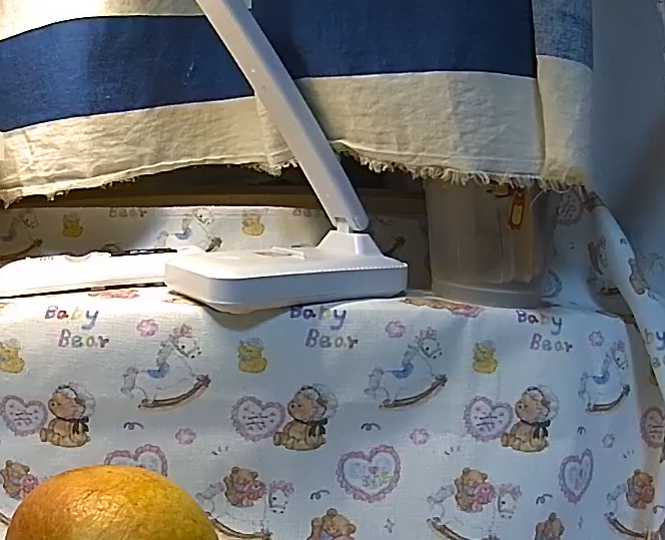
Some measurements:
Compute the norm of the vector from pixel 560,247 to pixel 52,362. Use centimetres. 33.3 centimetres
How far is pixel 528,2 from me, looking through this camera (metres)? 0.279 metres
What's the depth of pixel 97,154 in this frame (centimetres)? 36.1 centimetres
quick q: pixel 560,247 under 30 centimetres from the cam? no
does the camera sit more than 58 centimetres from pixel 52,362 no
